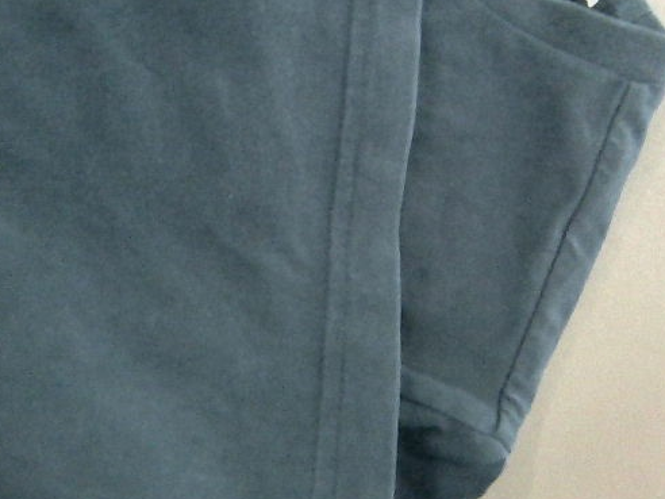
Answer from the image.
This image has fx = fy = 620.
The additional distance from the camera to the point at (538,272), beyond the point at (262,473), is 3.1 centimeters.
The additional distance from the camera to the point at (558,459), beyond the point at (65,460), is 4.8 centimeters.
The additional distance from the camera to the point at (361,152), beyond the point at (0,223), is 2.7 centimeters.
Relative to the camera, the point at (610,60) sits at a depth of 20.9 centimeters.
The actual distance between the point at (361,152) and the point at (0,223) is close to 10.0 centimeters.
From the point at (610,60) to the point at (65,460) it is 20.4 centimeters.
